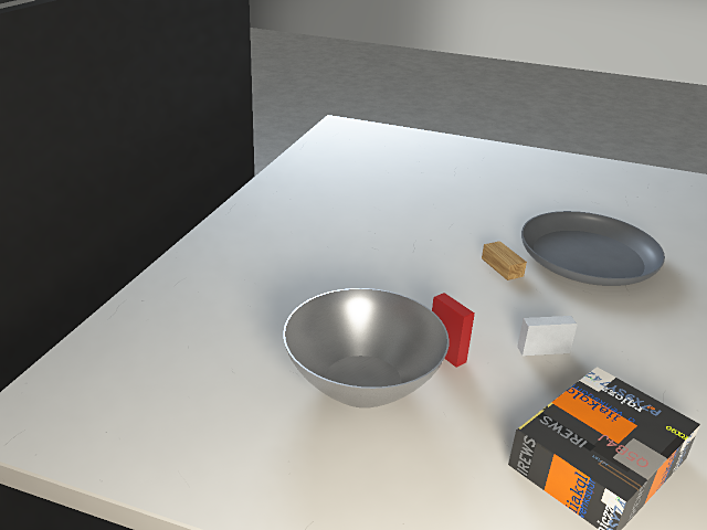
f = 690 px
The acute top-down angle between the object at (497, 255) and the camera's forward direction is 27°.
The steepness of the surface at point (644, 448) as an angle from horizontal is 0°.
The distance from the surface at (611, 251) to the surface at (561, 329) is 0.277 meters.
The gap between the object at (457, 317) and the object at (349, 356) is 0.020 meters.
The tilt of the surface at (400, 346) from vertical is 41°.
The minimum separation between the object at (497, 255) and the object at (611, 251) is 0.021 meters.
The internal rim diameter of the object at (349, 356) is 0.160 meters.
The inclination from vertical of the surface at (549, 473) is 0°.
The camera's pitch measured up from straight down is 59°.
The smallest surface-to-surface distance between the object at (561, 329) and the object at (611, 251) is 0.125 meters.
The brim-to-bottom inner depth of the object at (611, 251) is 0.022 meters.
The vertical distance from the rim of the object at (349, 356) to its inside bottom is 0.060 meters.
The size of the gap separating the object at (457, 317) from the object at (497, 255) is 0.174 meters.
